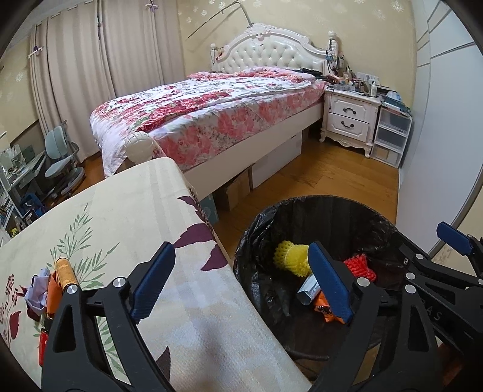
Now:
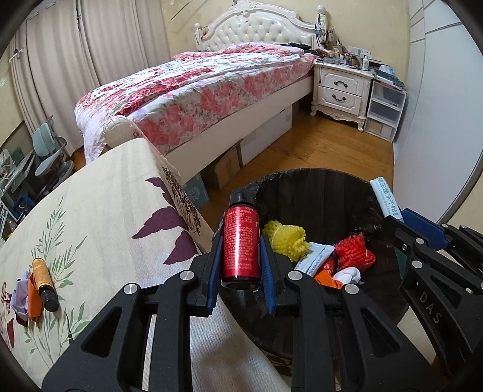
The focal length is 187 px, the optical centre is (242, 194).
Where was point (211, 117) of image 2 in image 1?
[226, 141]
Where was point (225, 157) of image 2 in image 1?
[236, 180]
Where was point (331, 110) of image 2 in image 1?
[339, 137]
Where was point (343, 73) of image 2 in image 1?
[352, 100]
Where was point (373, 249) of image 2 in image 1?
[374, 268]
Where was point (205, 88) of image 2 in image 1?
[222, 112]
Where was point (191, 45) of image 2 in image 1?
[206, 64]
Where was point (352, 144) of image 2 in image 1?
[359, 170]
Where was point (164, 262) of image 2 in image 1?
[201, 269]
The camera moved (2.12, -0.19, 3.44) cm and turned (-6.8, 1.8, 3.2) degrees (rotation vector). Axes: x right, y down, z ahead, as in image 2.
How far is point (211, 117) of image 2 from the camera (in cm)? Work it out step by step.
In image 1: (226, 141)
Lens distortion: too large to triangulate
Depth ≈ 72.1 cm
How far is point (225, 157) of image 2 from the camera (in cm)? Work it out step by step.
In image 1: (236, 180)
Lens distortion: small
Without the rotation = (236, 180) rotated by (6.8, -1.8, -3.2) degrees = (229, 158)
Parallax in x = 229 − 225 = 4 px, too small to triangulate
Depth ≈ 96.3 cm
